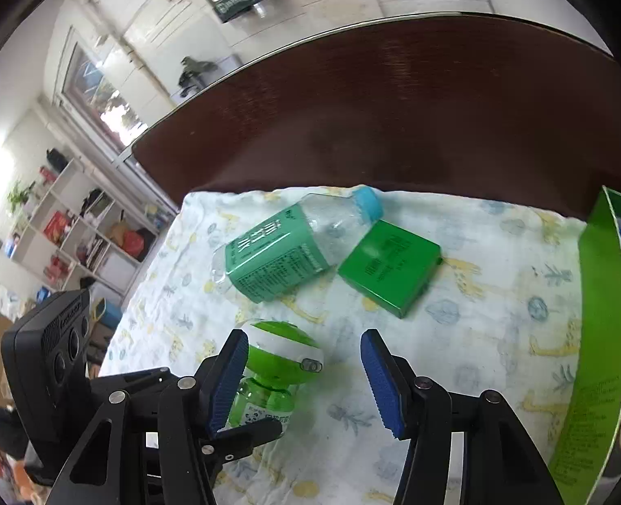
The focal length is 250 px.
As for pixel (153, 346) and pixel (257, 466), the farther away is pixel (153, 346).
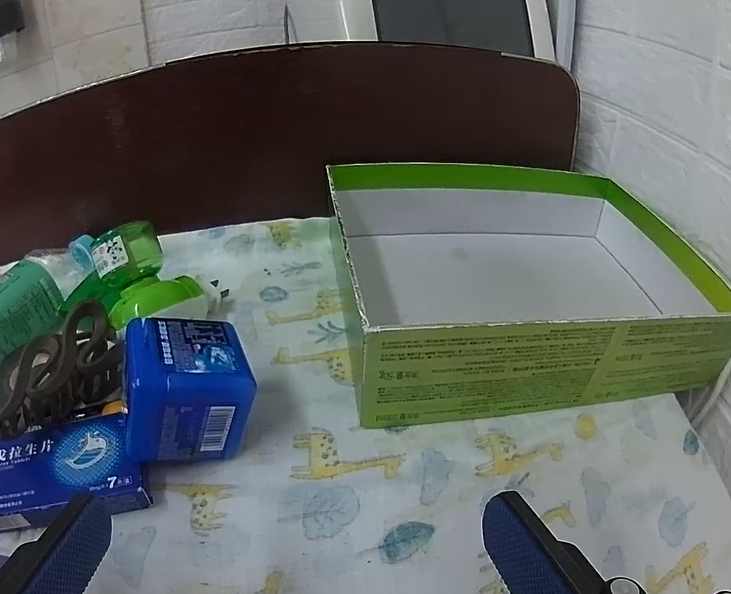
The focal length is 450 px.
As for pixel (198, 53) and pixel (484, 97), the farther away is pixel (198, 53).
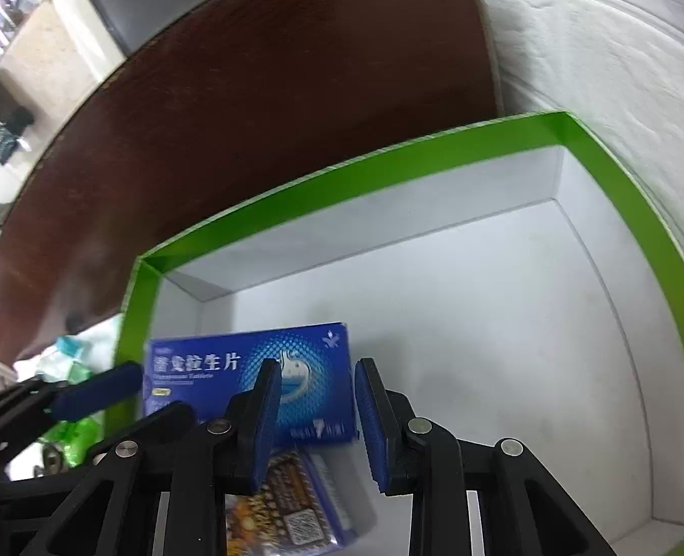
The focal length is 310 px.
As for pixel (320, 34) and pixel (239, 483), the farther away is pixel (320, 34).
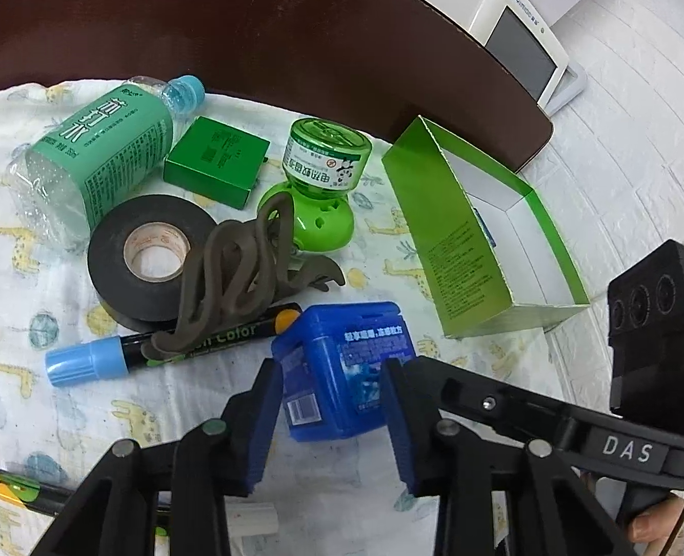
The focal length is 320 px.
As for pixel (308, 130) and pixel (185, 310), the farther away is pixel (308, 130).
